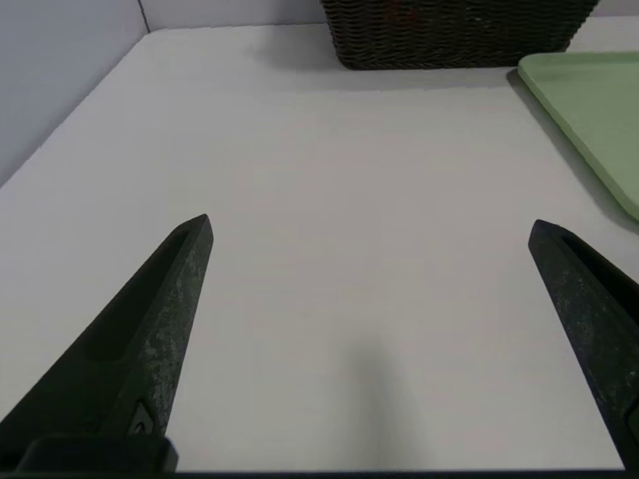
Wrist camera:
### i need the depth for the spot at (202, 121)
0.381 m

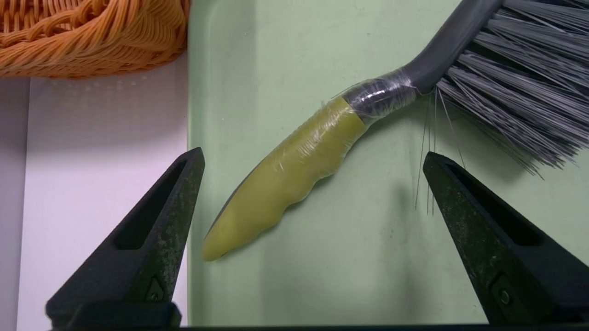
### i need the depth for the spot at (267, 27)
0.189 m

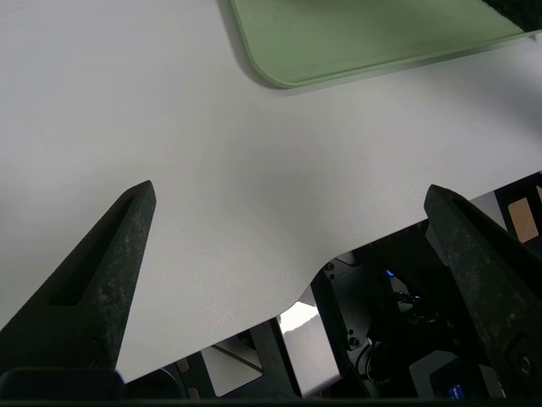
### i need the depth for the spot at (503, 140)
0.386 m

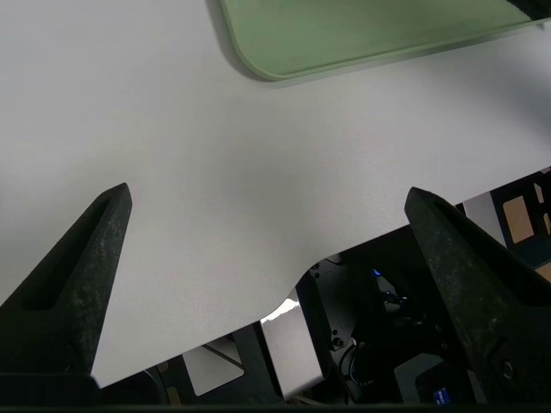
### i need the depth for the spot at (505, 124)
0.389 m

